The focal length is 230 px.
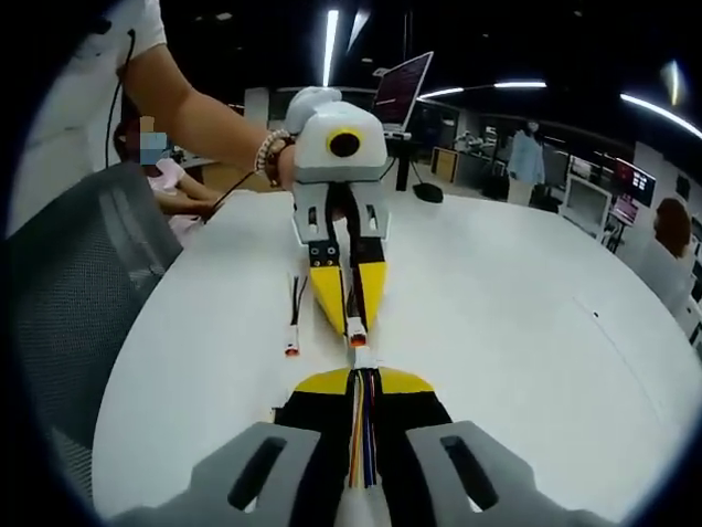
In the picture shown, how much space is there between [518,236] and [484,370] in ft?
1.231

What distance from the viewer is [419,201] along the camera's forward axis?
1.700 ft

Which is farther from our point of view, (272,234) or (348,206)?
(272,234)

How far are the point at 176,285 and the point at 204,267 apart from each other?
0.046 meters

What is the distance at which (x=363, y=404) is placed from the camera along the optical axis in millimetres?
103

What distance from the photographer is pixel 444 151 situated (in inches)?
161.70

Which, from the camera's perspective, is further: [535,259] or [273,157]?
[535,259]

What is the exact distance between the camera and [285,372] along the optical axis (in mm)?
150

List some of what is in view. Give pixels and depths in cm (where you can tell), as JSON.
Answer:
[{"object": "chair", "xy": [86, 287]}, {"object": "orange plug", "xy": [293, 329], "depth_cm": 18.2}]

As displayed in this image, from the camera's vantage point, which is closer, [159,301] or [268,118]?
[159,301]

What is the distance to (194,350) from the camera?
0.154 meters

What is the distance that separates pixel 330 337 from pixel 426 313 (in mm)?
93

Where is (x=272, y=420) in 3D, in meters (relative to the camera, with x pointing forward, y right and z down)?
(0.117, -0.051, 0.098)

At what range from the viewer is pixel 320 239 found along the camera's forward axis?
0.597 feet

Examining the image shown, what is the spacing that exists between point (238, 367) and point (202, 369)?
0.032 m

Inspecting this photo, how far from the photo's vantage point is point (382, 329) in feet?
0.626

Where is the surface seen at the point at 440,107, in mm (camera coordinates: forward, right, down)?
(4253, 2043, -3633)

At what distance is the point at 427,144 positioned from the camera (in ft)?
15.105
